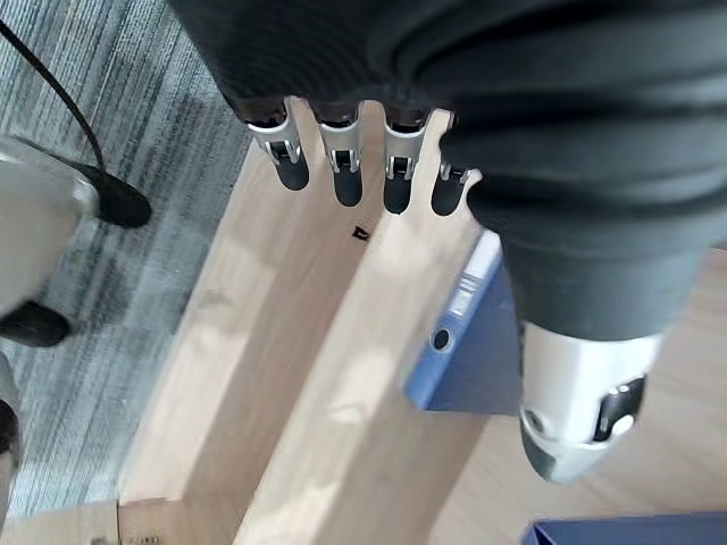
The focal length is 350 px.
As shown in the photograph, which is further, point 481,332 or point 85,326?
point 85,326

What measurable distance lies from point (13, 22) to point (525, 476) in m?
0.89

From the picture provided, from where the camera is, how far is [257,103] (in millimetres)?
107

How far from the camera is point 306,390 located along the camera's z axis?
1.054 ft

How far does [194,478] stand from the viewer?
28.63 inches

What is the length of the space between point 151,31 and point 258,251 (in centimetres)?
34.5

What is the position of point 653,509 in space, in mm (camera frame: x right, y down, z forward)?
(318, 243, 393)

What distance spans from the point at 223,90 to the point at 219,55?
17 mm

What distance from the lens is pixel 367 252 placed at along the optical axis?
1.006 feet

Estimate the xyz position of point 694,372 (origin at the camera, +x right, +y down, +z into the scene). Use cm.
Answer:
(36.5, 9.1, 39.6)

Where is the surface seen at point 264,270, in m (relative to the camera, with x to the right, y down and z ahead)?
(-0.193, -0.039, 0.659)

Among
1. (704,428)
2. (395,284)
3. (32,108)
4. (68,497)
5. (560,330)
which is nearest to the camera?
(560,330)

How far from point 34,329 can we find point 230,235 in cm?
30.6

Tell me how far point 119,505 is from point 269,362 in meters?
0.36

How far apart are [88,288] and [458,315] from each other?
22.84 inches

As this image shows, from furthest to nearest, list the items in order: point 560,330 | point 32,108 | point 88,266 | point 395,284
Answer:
point 88,266, point 32,108, point 395,284, point 560,330

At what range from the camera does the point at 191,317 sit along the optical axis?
24.95 inches

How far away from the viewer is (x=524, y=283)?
6.2 cm

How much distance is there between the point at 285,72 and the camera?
0.07 meters

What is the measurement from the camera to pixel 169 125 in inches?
22.07

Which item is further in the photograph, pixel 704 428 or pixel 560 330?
pixel 704 428

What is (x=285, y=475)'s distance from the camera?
0.34 meters

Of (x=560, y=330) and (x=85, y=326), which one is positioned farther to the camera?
(x=85, y=326)
